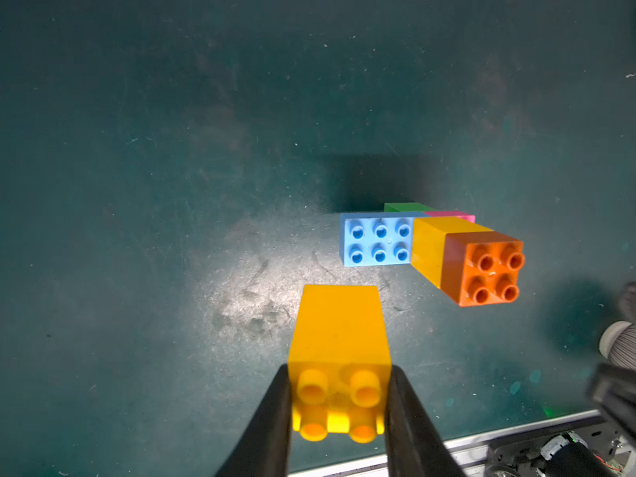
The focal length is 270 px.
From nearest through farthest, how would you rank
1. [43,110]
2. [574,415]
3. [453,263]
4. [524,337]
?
[453,263] < [43,110] < [524,337] < [574,415]

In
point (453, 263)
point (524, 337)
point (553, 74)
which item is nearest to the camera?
point (453, 263)

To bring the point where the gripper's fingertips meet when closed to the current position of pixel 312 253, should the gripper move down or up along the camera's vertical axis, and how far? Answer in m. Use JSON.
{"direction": "up", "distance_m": 0.037}

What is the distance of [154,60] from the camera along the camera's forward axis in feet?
0.619

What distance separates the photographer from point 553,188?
0.238 meters

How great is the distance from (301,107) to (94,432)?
0.319 meters

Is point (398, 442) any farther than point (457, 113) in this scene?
No

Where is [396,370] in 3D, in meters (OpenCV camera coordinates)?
(0.026, 0.041, 0.088)

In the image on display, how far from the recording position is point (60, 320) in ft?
0.745

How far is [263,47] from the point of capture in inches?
7.54

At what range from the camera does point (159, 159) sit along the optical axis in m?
0.204

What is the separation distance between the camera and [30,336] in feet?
0.748

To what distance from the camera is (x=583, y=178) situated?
0.783ft

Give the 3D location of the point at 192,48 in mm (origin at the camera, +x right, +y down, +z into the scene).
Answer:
(-86, -123, 189)

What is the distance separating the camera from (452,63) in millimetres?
204

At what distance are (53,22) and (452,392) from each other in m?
0.442

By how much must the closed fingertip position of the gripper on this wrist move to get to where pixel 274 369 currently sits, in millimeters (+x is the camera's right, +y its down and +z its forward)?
(-47, 67, 162)

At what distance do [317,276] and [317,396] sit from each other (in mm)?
155

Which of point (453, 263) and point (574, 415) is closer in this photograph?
point (453, 263)

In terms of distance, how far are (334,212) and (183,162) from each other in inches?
4.70

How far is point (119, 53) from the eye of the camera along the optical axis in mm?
186

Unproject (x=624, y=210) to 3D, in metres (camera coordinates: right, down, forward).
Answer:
(0.318, -0.027, 0.252)

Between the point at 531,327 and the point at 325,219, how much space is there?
0.256 metres

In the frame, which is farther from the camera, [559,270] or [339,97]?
[559,270]

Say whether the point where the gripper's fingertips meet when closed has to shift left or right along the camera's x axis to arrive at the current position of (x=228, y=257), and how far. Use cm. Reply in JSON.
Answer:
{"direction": "left", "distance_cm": 8.0}

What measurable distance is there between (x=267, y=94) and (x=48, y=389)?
0.288m

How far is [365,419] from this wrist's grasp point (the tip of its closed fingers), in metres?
0.014
